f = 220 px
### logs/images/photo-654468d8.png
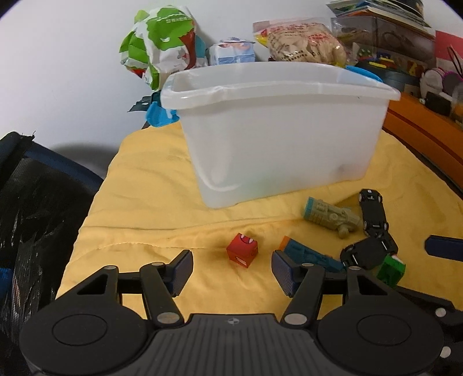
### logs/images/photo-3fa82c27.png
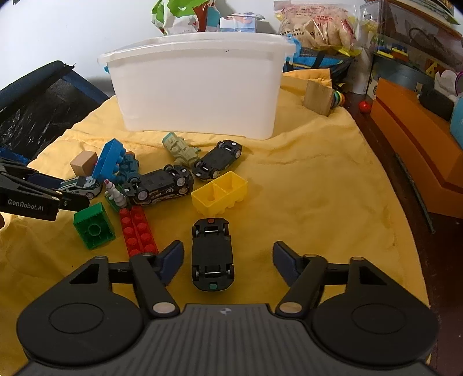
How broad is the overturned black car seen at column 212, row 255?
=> Around 31 mm
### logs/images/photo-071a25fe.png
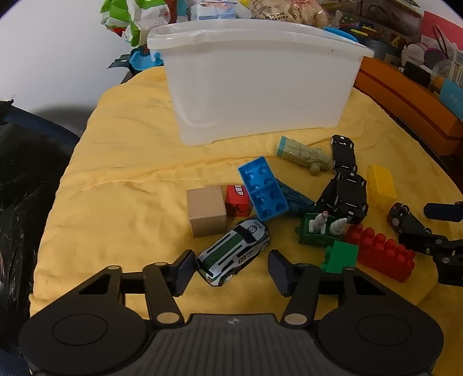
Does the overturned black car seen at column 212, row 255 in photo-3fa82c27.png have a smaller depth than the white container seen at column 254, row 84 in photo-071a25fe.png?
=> Yes
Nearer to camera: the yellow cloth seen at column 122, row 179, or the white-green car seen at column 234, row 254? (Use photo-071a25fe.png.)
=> The white-green car
